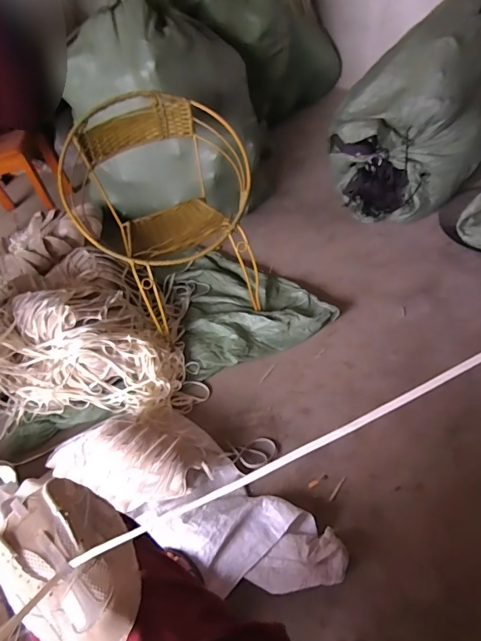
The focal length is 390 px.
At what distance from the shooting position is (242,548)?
0.862 m

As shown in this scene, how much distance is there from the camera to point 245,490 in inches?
37.63

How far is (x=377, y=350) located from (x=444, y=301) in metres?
0.283

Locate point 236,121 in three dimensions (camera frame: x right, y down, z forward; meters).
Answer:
(-0.013, -0.714, 1.405)

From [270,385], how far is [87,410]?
0.537 metres

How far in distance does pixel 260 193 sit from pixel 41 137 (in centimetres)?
103.0

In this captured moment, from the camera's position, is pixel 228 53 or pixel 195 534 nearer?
pixel 195 534

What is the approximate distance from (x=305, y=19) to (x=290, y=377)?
1.899 metres

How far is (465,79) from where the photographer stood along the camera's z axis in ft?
4.215

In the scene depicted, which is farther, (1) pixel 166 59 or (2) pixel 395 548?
(1) pixel 166 59

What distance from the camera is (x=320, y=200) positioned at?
168.8 centimetres

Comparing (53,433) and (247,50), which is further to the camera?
(247,50)

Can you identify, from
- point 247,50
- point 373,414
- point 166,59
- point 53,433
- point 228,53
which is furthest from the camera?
point 247,50

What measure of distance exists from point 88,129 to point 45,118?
2.849ft

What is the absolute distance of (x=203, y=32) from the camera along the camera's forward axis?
132.6 cm

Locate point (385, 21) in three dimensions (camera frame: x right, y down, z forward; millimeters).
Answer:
(679, -1404, 1838)

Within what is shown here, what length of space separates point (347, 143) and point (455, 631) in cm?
138.7

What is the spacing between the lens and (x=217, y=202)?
1546 millimetres

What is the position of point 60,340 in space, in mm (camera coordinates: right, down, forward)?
(-492, 55, 1071)

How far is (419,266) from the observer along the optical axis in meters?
1.409

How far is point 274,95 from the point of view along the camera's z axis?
5.894ft

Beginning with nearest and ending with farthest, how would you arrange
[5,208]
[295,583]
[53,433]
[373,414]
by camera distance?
[373,414], [295,583], [53,433], [5,208]

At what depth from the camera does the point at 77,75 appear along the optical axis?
4.111 ft
